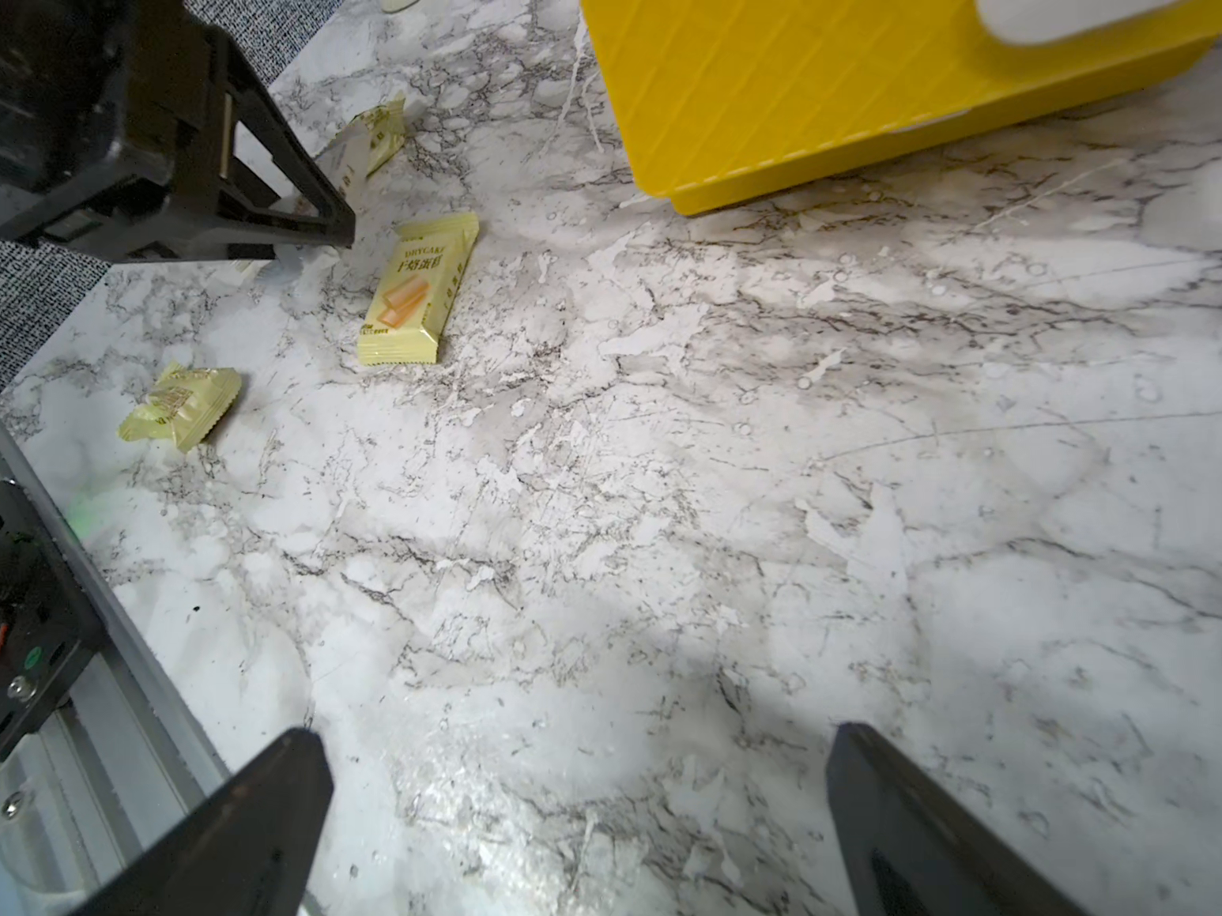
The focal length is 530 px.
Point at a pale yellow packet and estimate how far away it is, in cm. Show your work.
Pixel: (424, 274)
Edges: (393, 362), (439, 219)
Apparent span = √((439 - 393)² + (362 - 219)²) = 150 px
Physical span ≈ 8.5 cm
Distance = focal length × physical span / apparent span = 530 × 8.5 / 150 = 30.0 cm
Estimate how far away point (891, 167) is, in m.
0.23
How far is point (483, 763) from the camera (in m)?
0.18
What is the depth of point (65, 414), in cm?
41.2
